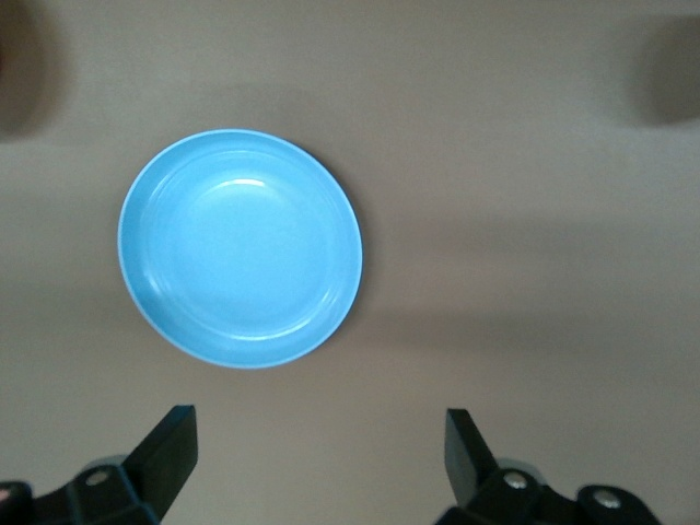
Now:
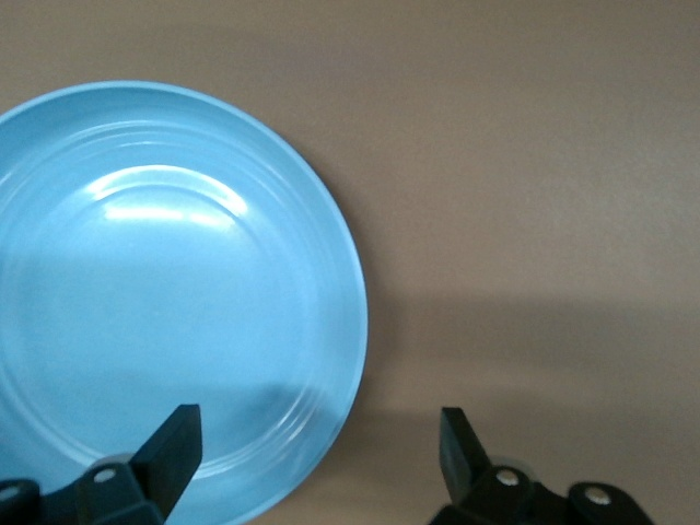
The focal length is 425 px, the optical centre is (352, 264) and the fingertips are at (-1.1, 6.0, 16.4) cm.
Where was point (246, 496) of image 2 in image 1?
[313, 336]
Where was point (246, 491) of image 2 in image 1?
[313, 334]
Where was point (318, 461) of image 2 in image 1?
[345, 315]
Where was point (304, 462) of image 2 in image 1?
[338, 316]
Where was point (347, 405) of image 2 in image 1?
[357, 287]
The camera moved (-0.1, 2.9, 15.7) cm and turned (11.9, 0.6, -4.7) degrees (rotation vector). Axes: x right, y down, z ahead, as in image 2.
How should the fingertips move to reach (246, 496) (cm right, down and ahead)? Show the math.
Match in image 1: (313, 336)
Lens distortion: small
Without the rotation = (313, 336) rotated by (-11.9, -0.6, 4.7) degrees = (296, 428)
Disparity in y = 428 − 496 = -68 px
Pixels from centre = 428 − 264 = 164 px
Depth = (focal length × move down − pixels from centre × move ahead) / disparity = (425 × 2.9 − 164 × 15.7) / (-68) = (1232.5 − 2574.8) / (-68) = -1342.3 / (-68) = 19.7 cm
Right of the camera ≈ -5.0 cm
Down from the camera ≈ 10.9 cm
From the fingertips = (right, down, depth) − fingertips = (-5.0, 10.9, 19.7) − (-1.1, 6.0, 16.4) = (-3.9, 4.9, 3.3) cm
Would closing now pinch that exact spot? no
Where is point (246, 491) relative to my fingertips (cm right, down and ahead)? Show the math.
Match in image 1: (313, 334)
Lens distortion: small
Without the rotation = (313, 334) rotated by (-11.9, -0.6, 4.7) degrees = (296, 425)
Disparity in y = 425 − 491 = -66 px
Pixels from centre = 425 − 264 = 161 px
Depth = (focal length × move down − pixels from centre × move ahead) / disparity = (425 × 2.9 − 161 × 15.7) / (-66) = (1232.5 − 2527.7) / (-66) = -1295.2 / (-66) = 19.6 cm
Right of the camera ≈ -5.0 cm
Down from the camera ≈ 10.6 cm
From the fingertips = (right, down, depth) − fingertips = (-5.0, 10.6, 19.6) − (-1.1, 6.0, 16.4) = (-3.9, 4.6, 3.2) cm
Would closing now pinch that exact spot? no
